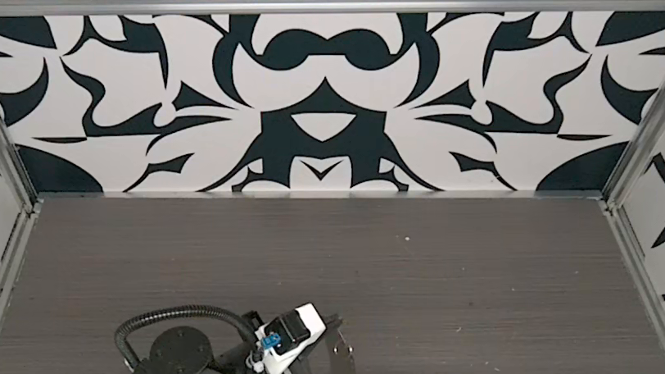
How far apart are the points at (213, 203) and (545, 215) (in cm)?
67.0
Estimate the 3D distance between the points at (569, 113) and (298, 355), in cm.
82.9
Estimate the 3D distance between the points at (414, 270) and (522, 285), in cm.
19.1
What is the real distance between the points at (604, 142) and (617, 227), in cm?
18.7
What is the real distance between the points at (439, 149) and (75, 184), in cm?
72.8
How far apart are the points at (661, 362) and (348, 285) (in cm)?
52.8
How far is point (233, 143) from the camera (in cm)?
118.7
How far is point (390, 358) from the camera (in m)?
1.016
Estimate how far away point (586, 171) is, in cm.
125.0
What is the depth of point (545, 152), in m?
1.218
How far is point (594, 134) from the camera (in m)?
1.188
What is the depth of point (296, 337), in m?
0.569
